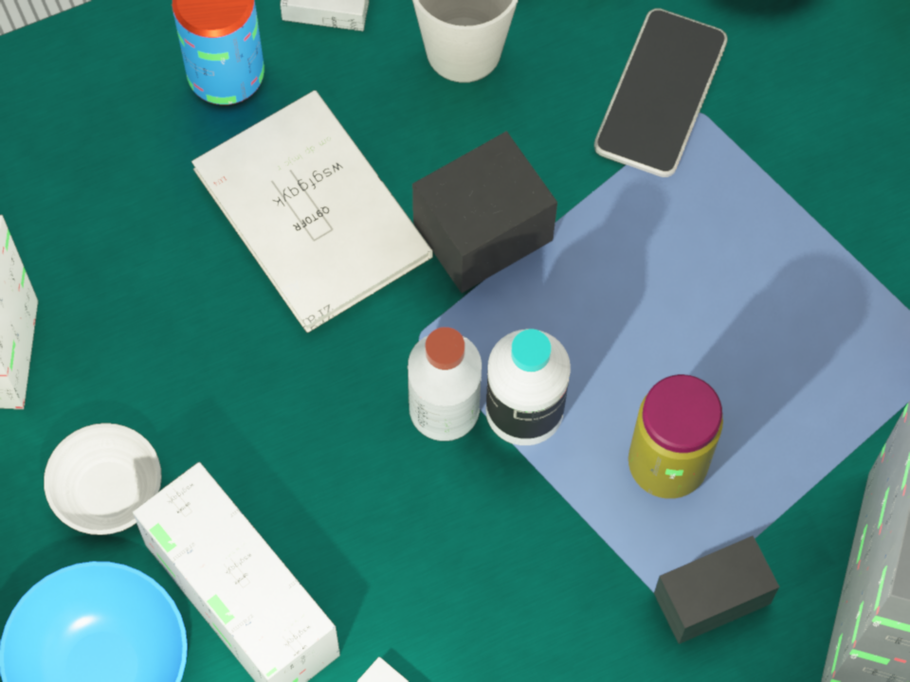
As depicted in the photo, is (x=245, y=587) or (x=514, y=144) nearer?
(x=245, y=587)

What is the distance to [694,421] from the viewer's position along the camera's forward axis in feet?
5.498

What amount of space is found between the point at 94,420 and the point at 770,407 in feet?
1.782

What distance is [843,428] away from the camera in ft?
5.915

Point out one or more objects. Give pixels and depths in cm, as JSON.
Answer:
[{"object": "bowl", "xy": [101, 477], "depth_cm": 177.8}]

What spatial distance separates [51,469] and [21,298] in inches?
5.42

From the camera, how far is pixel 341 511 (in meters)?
1.774

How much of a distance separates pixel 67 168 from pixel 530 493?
1.573ft

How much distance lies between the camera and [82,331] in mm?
1830

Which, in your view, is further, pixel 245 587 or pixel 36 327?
pixel 36 327

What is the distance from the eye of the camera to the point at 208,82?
187.3cm

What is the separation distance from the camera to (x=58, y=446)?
175.8 centimetres

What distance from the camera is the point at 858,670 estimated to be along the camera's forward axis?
161.2 cm

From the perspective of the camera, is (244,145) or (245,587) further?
(244,145)

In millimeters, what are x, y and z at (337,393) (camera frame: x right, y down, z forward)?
(-94, 42, 1811)

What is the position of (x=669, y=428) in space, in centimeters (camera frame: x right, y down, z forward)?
(16.0, 6.5, 167.4)

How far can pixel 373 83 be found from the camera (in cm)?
191.8

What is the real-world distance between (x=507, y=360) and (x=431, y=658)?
0.239 metres
